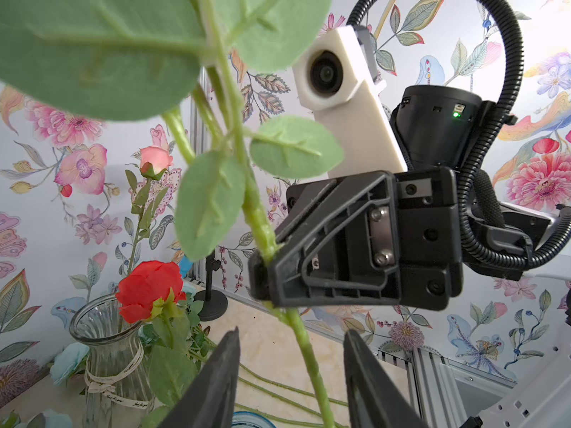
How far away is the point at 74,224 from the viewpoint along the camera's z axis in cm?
48.8

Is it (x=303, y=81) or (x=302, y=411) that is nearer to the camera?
(x=303, y=81)

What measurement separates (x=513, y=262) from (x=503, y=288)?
21.73 inches

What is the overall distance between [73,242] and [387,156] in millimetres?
607

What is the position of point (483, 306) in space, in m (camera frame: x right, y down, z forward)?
(0.500, 0.217, 0.594)

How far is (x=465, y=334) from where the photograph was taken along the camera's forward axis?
0.625 m

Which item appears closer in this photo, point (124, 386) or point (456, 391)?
point (124, 386)

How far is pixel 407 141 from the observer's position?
7.22 inches

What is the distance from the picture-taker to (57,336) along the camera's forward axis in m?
0.507

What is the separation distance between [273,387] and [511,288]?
0.598 m

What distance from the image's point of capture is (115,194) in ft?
1.811

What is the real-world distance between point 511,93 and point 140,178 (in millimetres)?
536

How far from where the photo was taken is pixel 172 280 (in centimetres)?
29.6

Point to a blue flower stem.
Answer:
[257, 222]

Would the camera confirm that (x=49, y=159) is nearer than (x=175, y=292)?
No

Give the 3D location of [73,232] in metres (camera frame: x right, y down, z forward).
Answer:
(-0.420, 0.034, 0.490)

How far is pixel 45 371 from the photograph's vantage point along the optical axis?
1.644 ft

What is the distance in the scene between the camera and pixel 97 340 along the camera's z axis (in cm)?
33.7
